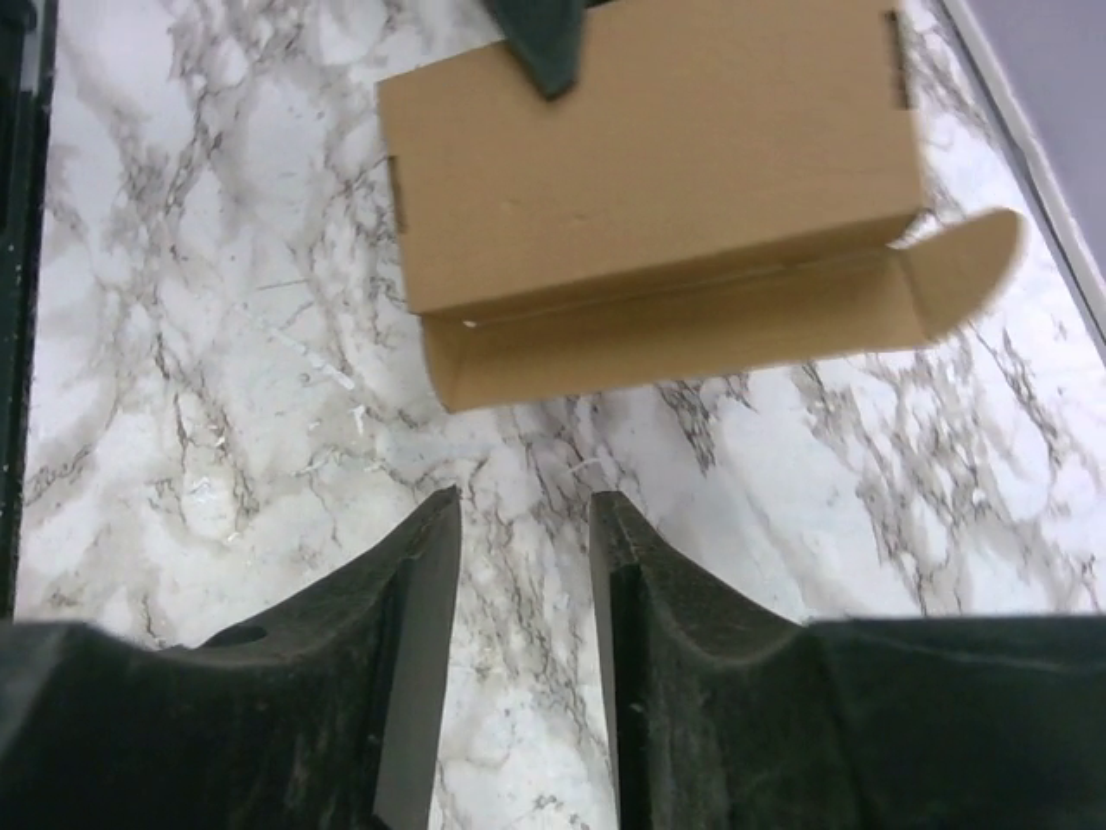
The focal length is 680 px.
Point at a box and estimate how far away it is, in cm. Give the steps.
Position in the image: (688, 217)
Edges: (397, 225), (918, 152)
Size in the image = sqrt((918 - 397)^2 + (225 - 152)^2) = 526 px
Real size ≈ 17.8 cm
Depth = focal length * real size / size in the image = 680 * 17.8 / 526 = 23.0 cm
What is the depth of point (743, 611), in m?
0.082
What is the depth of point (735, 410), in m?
0.434
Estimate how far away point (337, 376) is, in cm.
40.4
